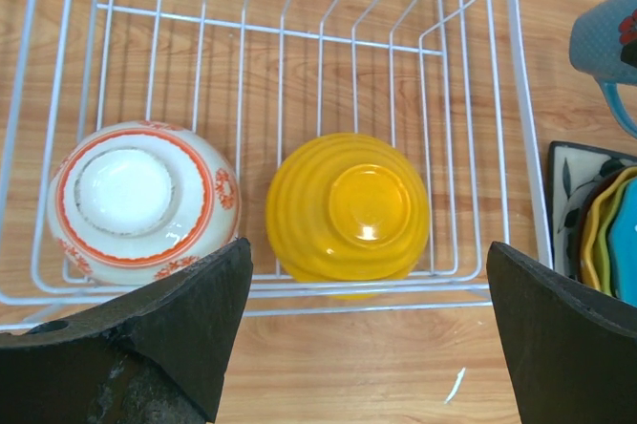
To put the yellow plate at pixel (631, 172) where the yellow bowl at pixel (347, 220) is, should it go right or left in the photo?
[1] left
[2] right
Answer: [1]
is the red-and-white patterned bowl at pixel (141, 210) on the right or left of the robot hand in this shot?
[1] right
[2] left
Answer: [2]
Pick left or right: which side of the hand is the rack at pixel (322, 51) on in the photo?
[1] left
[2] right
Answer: [1]
